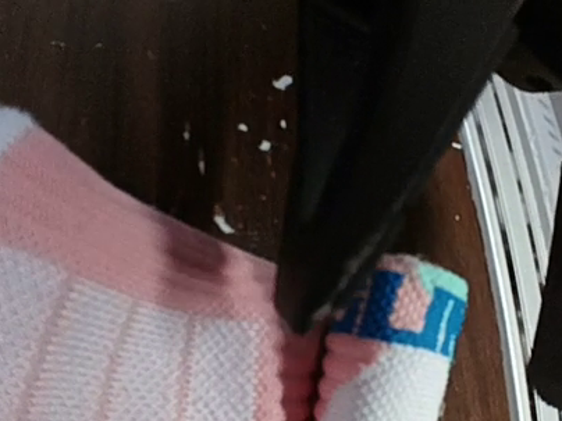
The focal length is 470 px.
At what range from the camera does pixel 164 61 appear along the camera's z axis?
0.105 metres

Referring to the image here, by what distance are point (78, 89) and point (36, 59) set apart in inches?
0.46

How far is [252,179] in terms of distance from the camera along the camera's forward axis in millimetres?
111

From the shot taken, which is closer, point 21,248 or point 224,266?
point 21,248

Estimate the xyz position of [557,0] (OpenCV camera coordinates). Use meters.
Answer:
(0.055, -0.046, 0.079)

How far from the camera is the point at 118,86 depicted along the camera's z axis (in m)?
0.096

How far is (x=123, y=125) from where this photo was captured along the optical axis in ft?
0.310

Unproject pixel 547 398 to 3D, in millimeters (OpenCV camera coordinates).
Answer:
(62, 44, 91)

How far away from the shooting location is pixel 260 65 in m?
0.123

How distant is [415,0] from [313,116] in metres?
0.037

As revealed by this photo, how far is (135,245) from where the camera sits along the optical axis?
0.081m

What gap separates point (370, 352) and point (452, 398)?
0.075 m

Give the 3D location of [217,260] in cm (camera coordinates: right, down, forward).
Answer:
(-1.2, 1.0, 9.0)

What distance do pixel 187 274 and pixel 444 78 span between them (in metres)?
0.057

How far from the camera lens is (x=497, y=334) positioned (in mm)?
157

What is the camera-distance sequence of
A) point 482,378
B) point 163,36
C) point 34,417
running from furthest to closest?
1. point 482,378
2. point 163,36
3. point 34,417

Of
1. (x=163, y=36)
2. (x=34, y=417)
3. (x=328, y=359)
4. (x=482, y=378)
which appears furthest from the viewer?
(x=482, y=378)

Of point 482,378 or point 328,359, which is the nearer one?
point 328,359

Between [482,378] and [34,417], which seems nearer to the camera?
[34,417]

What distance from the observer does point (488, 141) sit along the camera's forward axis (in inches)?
7.69

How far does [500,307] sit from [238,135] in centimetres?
11.9

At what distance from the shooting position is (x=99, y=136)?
0.297ft

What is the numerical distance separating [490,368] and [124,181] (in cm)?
13.5
